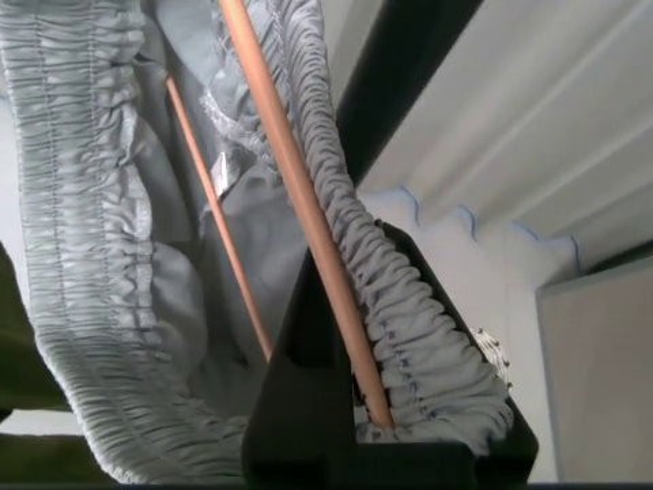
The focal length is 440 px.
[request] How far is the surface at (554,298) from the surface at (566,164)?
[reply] Estimated: 1.7 ft.
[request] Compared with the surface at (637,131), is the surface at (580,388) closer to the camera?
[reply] no
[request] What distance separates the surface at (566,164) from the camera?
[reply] I'd estimate 3.4 ft.
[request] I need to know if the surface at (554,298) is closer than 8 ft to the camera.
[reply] yes
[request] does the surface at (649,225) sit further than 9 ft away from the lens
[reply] no
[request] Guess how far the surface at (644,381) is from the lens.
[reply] Looks like 3.5 ft.
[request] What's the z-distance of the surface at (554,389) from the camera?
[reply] 4.2 ft from the camera.
